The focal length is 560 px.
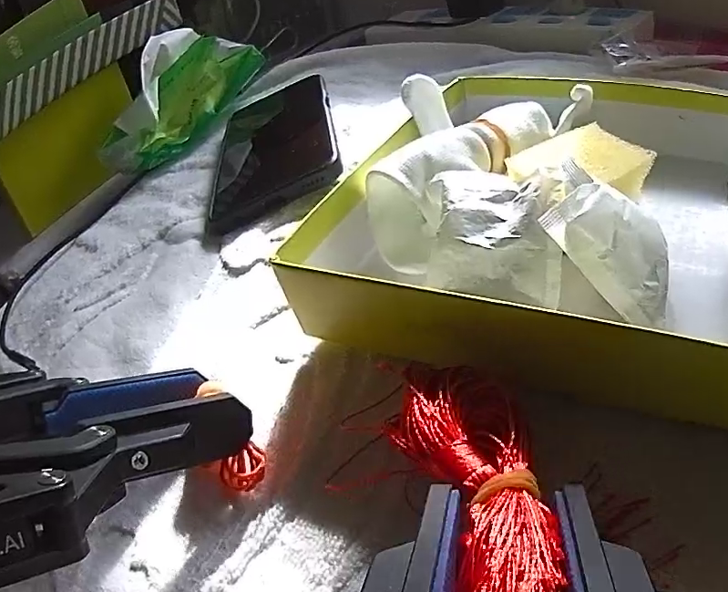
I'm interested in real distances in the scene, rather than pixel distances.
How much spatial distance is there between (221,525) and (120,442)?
45mm

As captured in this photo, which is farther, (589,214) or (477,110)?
(477,110)

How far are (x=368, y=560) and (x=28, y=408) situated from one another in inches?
4.77

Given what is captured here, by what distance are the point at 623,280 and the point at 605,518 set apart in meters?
0.07

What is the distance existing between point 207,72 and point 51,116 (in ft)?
0.47

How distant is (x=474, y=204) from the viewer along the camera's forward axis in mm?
176

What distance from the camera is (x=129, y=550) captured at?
0.524 ft

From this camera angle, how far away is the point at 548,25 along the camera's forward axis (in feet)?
1.27

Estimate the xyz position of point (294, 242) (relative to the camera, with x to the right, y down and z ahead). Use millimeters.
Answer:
(-24, -18, 187)

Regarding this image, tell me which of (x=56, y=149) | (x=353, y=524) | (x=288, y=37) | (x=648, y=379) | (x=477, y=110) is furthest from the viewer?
(x=288, y=37)

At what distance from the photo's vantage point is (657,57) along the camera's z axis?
0.29m

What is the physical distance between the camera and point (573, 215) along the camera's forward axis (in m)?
0.13

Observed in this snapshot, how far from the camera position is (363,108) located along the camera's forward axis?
358 mm

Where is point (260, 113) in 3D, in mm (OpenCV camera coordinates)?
(-77, -127, 377)

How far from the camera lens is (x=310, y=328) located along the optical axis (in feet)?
0.64

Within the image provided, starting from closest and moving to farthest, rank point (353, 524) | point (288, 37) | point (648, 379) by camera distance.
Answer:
point (648, 379)
point (353, 524)
point (288, 37)

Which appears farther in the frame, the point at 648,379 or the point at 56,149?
the point at 56,149

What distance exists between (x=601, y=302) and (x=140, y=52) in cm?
47.3

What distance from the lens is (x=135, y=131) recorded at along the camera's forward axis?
0.41 metres

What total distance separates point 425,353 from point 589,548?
0.09 metres

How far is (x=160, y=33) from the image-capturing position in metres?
0.46

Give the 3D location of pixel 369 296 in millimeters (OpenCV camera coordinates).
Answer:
(2, 0, 159)

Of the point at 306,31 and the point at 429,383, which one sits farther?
the point at 306,31
